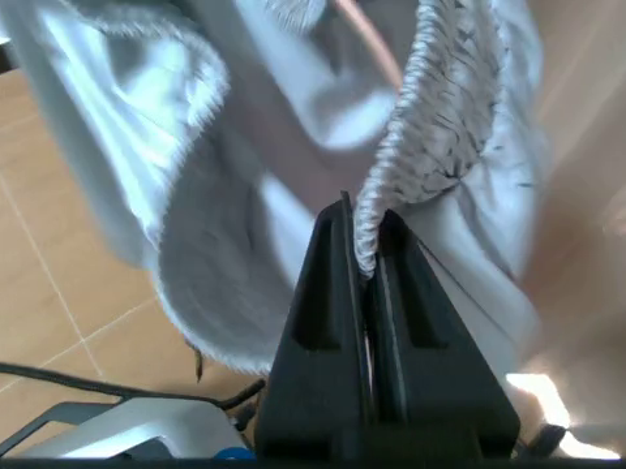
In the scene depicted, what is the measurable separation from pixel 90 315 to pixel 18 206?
444mm

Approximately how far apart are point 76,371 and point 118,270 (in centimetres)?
27.4

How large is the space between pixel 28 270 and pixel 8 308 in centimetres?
10.8

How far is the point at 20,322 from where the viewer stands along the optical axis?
108.9cm

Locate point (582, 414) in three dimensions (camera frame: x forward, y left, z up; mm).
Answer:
(897, -595, -400)

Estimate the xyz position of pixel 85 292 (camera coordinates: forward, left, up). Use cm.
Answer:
(112.7, 60.3, -15.4)

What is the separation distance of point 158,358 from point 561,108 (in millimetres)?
987

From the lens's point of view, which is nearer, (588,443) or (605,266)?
(605,266)

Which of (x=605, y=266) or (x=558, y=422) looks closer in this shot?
(x=605, y=266)

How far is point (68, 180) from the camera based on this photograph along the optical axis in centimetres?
129.8

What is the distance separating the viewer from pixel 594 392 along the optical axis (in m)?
0.83

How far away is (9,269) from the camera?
1.16 meters

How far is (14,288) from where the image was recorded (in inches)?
44.66

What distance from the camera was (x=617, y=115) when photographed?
1.540 ft

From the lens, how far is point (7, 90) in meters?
1.47

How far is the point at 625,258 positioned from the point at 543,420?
0.55 metres

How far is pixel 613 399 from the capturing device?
79.0 centimetres

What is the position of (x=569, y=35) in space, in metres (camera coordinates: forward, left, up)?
(0.453, -0.286, 0.222)

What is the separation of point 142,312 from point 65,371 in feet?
0.72

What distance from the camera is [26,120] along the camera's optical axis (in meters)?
1.41
